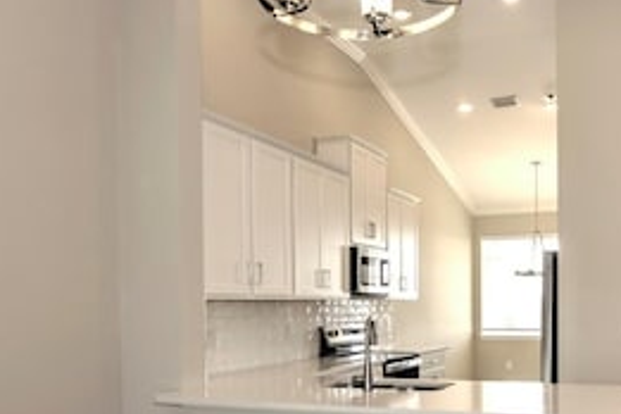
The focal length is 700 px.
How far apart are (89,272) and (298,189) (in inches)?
61.8

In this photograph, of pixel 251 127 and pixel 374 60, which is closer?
pixel 251 127

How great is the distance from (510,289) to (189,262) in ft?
21.2

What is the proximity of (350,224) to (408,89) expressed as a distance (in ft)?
6.35

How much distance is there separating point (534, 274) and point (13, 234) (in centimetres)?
681

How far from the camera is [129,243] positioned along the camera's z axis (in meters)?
3.73

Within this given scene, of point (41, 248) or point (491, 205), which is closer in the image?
point (41, 248)

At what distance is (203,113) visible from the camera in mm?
3865

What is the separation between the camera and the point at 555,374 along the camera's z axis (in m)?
4.51

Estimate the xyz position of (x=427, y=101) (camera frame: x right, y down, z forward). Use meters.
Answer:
(1.18, -1.03, 6.93)

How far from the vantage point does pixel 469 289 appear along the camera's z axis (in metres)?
9.07

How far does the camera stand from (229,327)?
4472mm

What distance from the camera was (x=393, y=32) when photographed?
282cm

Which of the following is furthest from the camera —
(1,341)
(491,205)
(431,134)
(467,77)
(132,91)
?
(491,205)

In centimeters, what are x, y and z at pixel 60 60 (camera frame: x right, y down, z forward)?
(-110, -65, 357)

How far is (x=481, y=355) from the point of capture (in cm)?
905

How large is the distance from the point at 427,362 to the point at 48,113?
13.8ft

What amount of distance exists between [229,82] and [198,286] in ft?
5.23

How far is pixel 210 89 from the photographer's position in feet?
14.8

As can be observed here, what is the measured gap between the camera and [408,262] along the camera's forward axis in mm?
6774

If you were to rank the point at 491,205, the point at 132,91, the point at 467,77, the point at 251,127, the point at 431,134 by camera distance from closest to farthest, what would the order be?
the point at 132,91
the point at 251,127
the point at 467,77
the point at 431,134
the point at 491,205

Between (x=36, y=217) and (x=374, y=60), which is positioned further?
(x=374, y=60)

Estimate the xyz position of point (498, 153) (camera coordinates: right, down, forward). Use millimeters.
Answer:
(2154, -607, 7778)
